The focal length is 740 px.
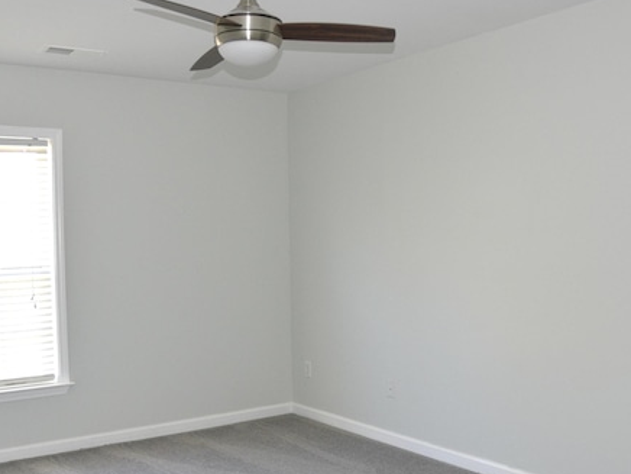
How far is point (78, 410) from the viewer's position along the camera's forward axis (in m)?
5.08

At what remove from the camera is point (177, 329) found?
5.49 metres

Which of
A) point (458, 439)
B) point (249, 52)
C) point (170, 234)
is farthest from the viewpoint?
point (170, 234)

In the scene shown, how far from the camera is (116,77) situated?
5.25m

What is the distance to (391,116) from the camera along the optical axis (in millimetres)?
5074

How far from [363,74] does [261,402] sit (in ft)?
8.69

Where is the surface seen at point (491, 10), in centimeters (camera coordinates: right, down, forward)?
(91, -117, 394)

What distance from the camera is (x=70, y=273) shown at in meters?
5.06

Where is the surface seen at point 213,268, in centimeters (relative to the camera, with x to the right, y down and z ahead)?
(-78, 24, 567)

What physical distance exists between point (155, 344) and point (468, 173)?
2.55 metres

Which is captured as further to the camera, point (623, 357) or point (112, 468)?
point (112, 468)

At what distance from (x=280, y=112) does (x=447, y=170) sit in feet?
6.08

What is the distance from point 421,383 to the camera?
4.85 m

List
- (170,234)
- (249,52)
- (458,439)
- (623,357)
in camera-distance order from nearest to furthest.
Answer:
(249,52) < (623,357) < (458,439) < (170,234)

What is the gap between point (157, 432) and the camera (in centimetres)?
537

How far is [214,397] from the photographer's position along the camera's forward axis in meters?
5.67

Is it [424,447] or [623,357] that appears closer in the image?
[623,357]

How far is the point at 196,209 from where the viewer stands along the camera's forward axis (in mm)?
5590

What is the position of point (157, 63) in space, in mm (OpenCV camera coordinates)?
(-1032, -1127, 4891)

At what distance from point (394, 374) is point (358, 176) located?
4.71ft

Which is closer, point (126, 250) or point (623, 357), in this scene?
point (623, 357)

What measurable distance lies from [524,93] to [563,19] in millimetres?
429

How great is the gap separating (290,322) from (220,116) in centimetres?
173
